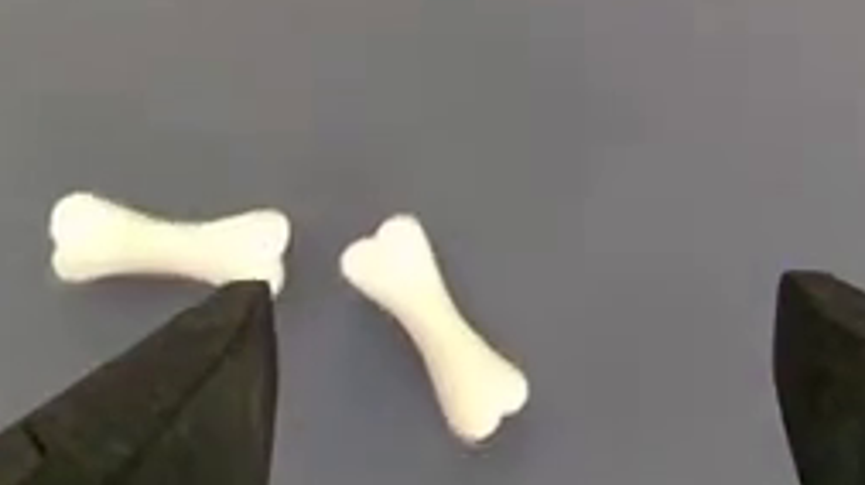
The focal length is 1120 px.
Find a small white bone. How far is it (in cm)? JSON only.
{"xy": [394, 274], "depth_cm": 12.0}
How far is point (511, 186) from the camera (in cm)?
12.3
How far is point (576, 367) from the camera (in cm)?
12.3
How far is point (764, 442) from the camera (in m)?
0.12
